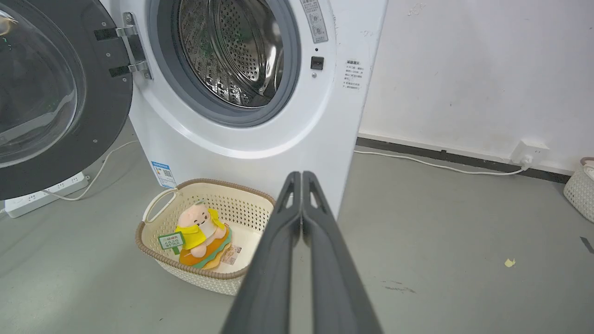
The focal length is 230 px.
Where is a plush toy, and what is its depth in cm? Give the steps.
Location: (205, 232)
Edge pixels: (180, 214), (214, 257)
Apparent span = sqrt((214 - 180)**2 + (257 - 214)**2) = 55 px
Physical span ~ 13.6 cm
Distance = focal length * physical span / apparent span = 230 * 13.6 / 55 = 56.9 cm
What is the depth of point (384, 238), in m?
0.68
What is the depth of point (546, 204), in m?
0.79
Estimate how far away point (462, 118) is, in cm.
86.1
